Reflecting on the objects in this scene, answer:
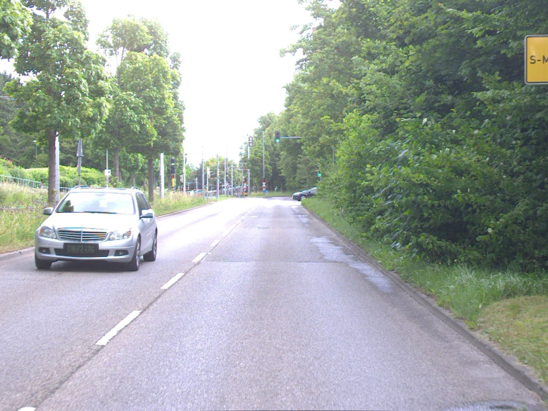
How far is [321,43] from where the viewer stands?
187ft

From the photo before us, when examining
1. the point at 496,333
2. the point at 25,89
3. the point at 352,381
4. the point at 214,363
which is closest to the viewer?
the point at 352,381

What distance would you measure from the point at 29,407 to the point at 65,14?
93.0ft

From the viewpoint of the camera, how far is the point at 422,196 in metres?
17.1

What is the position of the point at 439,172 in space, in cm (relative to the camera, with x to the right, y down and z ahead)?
(237, -47, 1673)

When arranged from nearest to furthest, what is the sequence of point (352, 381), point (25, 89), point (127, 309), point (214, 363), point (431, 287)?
point (352, 381) → point (214, 363) → point (127, 309) → point (431, 287) → point (25, 89)

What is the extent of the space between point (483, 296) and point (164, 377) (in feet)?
16.0

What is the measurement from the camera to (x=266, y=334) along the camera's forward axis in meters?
12.0

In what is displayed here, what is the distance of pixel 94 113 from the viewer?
34.6m

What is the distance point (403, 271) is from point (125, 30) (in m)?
31.1

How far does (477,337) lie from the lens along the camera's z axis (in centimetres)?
1153

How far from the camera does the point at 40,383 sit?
8.99m

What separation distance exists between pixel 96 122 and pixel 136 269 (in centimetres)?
1637

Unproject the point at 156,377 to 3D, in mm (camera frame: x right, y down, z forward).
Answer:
(-931, 1351, 9267)

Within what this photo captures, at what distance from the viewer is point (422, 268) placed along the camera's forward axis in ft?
58.3

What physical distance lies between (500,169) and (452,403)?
1093cm

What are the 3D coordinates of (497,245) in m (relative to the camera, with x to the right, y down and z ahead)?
(3.14, 0.55, 16.44)

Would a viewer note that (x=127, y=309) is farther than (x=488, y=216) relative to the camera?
No

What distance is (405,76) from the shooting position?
26114 millimetres

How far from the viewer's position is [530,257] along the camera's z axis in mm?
16339

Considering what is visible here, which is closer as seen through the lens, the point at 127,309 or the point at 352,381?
the point at 352,381

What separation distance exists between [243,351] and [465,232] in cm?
796

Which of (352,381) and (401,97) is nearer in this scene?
(352,381)
